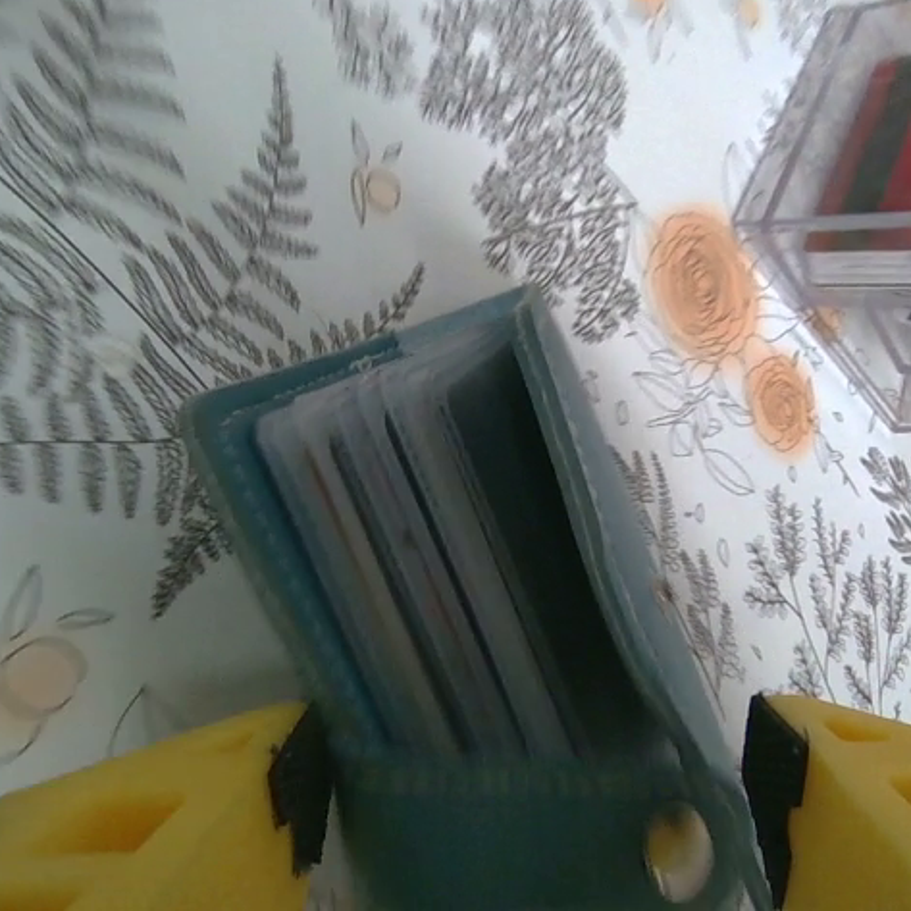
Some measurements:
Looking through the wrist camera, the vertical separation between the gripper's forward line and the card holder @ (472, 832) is 0.9 centimeters down.
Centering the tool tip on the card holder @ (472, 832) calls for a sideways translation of 0.8 centimeters to the left.
